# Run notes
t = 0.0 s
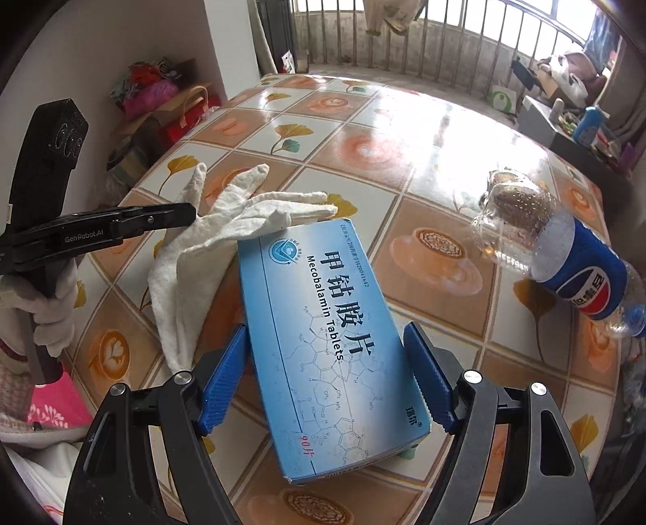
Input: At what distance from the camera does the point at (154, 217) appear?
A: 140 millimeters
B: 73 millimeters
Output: A
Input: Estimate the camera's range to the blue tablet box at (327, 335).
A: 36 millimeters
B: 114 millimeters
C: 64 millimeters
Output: B
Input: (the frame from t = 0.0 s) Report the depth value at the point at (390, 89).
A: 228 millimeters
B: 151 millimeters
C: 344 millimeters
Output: C
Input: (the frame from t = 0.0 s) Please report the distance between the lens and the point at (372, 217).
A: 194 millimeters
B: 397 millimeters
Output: A
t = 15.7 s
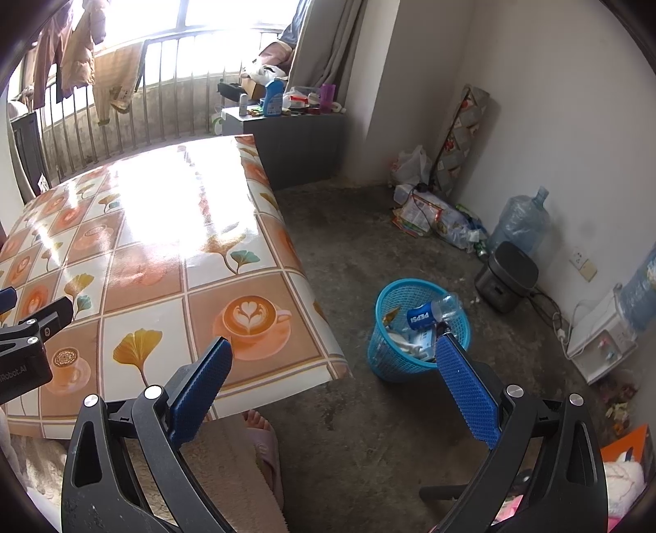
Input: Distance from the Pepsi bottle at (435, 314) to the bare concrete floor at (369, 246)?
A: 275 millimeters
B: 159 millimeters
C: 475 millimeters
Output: C
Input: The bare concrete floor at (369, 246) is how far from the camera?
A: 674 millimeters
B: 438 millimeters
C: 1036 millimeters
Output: C
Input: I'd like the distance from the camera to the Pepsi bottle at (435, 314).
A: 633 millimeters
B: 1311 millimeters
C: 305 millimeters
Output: A
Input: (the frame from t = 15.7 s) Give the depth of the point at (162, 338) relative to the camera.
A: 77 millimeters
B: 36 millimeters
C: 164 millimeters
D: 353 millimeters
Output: C
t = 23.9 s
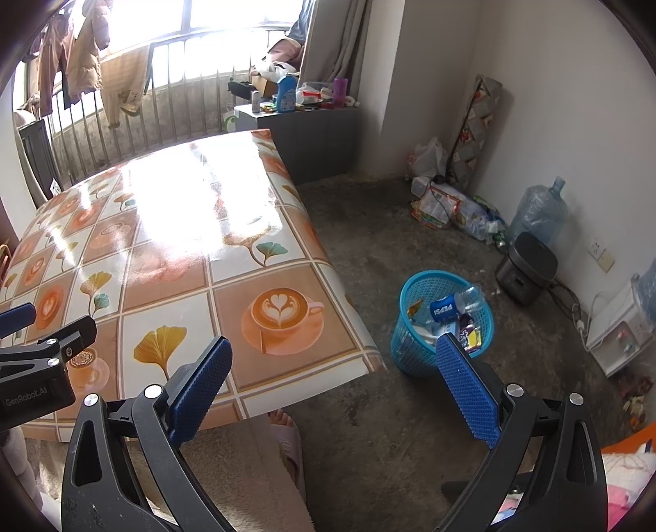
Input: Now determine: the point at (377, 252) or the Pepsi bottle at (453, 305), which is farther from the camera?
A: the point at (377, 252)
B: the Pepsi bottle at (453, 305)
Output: A
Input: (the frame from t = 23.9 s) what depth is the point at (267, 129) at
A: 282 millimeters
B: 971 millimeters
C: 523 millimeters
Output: C
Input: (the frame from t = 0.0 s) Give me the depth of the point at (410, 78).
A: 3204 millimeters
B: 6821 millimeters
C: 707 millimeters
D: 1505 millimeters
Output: D
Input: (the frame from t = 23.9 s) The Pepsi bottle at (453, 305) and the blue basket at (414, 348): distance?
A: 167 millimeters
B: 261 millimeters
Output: A
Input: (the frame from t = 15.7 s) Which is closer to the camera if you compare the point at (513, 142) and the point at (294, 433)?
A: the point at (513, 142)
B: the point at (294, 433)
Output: B
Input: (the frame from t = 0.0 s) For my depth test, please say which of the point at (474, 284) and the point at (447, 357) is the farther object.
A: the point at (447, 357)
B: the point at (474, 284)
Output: B
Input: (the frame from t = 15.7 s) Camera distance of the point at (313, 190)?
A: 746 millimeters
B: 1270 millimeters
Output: B
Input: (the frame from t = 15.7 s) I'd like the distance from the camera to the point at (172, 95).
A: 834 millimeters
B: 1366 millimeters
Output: B
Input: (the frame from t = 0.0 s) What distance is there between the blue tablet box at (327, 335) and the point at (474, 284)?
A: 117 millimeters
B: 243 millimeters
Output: A
